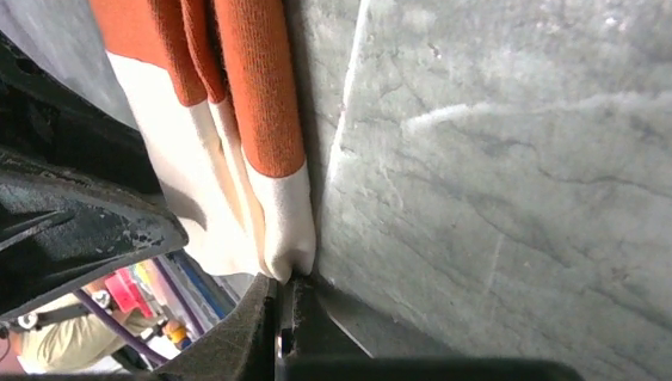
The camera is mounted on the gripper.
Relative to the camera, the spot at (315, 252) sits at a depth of 5.1 inches.
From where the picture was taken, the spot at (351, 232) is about 4.2 inches away.
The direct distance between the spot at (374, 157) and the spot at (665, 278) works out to 1.8 inches.
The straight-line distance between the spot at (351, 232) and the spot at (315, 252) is 1.0 inches.
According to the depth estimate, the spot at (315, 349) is 3.4 inches from the camera.
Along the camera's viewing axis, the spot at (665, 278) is 2.0 inches out.
